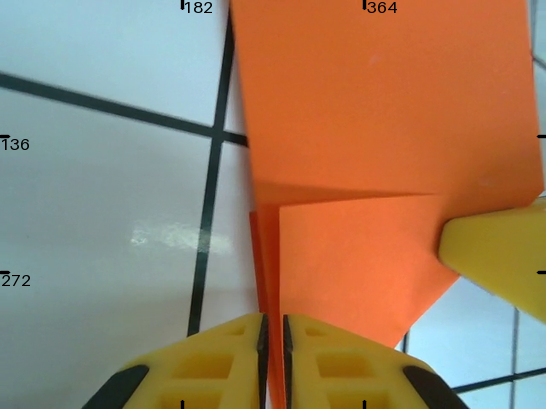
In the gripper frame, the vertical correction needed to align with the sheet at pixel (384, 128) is 1.6 inches up.
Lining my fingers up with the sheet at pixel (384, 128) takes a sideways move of 1.8 inches right.
